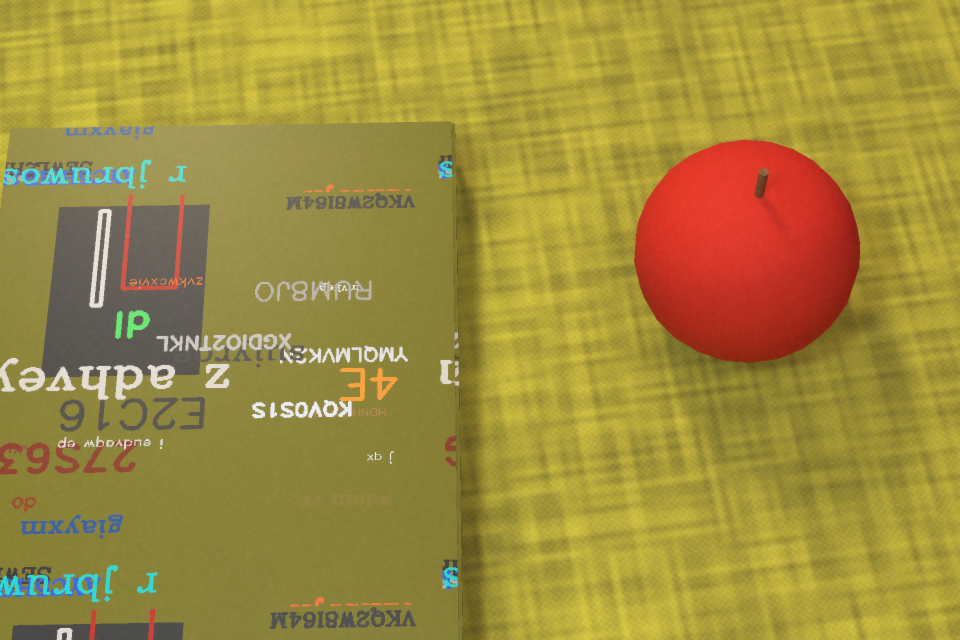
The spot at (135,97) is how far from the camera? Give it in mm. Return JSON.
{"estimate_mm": 582}
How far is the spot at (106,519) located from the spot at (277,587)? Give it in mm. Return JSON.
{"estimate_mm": 49}
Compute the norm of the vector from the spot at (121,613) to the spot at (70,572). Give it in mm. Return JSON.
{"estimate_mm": 18}
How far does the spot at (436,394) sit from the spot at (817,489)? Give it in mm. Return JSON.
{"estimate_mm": 106}
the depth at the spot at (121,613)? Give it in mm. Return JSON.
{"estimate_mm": 476}
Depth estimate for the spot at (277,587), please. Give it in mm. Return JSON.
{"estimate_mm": 480}
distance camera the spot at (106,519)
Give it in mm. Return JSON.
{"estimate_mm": 489}
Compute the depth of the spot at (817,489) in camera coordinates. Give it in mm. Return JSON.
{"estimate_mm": 515}
